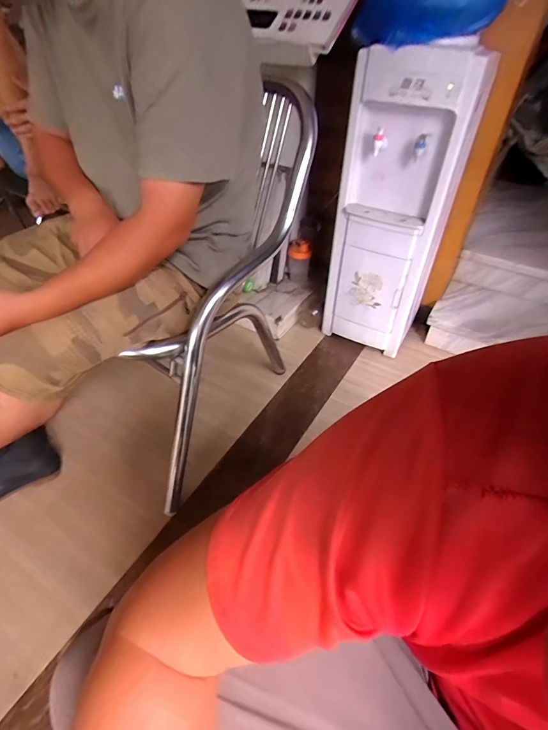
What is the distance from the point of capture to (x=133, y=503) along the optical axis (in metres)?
0.963

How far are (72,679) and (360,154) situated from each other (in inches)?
45.09

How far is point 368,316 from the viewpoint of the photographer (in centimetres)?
132.2

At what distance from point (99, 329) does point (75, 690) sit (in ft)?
1.582

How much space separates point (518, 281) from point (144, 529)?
64.53 inches

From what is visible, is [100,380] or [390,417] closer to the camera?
[390,417]

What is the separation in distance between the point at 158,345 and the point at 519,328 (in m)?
1.342

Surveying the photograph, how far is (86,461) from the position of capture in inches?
41.32

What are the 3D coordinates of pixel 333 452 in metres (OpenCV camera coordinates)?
(0.034, 0.051, 0.222)

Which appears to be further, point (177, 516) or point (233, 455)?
point (233, 455)

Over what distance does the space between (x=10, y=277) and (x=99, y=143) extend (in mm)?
327

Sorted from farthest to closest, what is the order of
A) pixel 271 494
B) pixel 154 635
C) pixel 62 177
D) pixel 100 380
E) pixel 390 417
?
pixel 100 380, pixel 62 177, pixel 154 635, pixel 271 494, pixel 390 417

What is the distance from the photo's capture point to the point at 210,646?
265mm

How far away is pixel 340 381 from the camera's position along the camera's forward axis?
1294 mm

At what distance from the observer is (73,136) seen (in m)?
0.735

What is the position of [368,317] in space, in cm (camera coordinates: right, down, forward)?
(32.7, -16.5, 132.3)

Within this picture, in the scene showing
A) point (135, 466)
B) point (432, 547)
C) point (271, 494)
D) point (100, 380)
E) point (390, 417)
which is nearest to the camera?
point (432, 547)

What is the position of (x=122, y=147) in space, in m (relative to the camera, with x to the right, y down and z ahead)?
(-0.269, -0.386, 0.678)

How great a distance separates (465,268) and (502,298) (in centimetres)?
19.5

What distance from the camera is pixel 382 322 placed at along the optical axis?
1.320 metres

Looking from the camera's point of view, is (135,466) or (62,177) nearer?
(62,177)

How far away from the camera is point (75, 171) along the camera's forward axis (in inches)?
28.82

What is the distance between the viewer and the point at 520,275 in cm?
155.2
